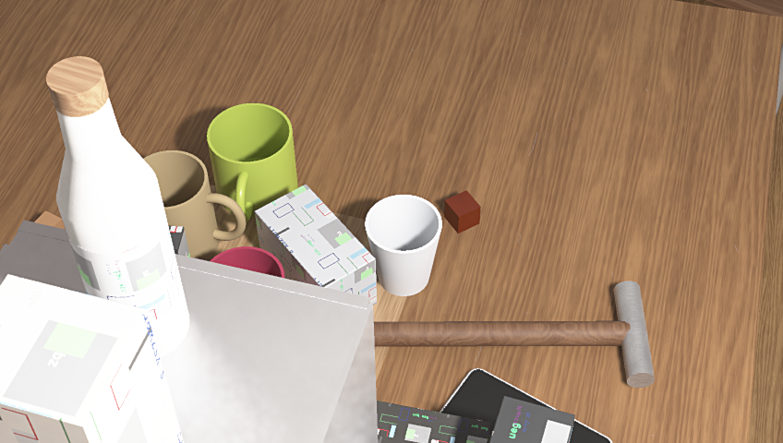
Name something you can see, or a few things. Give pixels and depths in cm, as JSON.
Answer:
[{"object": "box", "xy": [315, 245], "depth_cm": 119.7}, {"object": "cube", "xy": [462, 211], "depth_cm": 128.5}]

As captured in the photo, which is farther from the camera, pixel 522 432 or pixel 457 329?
pixel 457 329

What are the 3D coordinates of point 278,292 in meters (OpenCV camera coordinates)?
(-0.079, 0.049, 0.844)

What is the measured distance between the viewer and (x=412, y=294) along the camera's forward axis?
4.094 feet

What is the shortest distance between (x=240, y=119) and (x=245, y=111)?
1.3 centimetres

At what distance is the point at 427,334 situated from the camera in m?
1.188

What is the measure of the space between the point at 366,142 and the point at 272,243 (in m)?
0.219

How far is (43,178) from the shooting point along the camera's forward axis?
135.9 centimetres

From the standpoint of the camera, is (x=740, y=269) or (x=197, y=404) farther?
(x=740, y=269)

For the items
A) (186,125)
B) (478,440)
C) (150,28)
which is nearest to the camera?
(478,440)

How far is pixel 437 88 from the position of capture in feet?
4.751

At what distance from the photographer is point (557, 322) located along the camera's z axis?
3.919ft

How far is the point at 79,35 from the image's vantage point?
151.6 centimetres

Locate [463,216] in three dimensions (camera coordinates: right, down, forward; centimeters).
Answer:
(7.6, -0.5, 128.3)

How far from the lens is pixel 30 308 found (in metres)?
0.594

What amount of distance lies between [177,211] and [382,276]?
21.6cm

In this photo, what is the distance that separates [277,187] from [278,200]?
2.44 inches

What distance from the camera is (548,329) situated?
1.188 metres
